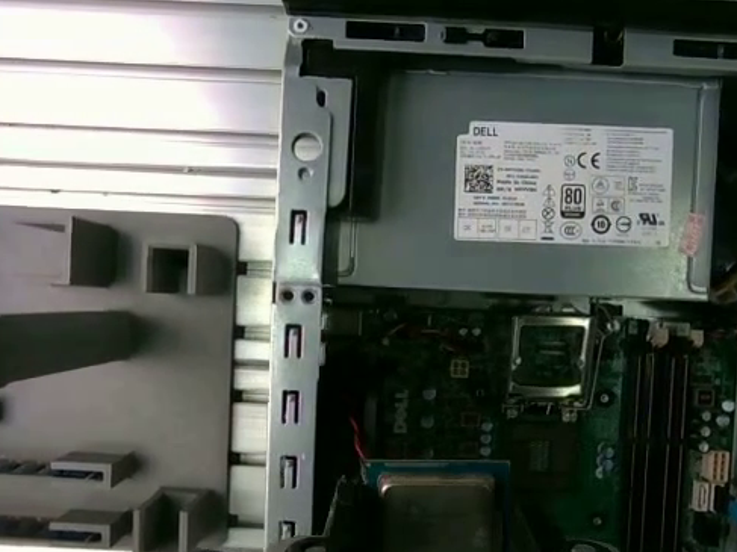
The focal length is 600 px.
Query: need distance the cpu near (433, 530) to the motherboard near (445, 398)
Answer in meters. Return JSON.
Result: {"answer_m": 0.209}
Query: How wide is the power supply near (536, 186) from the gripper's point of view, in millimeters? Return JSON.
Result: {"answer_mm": 79}
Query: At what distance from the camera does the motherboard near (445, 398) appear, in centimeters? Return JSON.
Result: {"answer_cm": 36.0}
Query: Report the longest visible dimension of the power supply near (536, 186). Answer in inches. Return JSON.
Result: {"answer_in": 4.8}
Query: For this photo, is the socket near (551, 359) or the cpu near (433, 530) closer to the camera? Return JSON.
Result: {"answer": "cpu"}
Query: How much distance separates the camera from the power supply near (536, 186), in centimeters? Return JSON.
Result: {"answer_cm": 21.6}
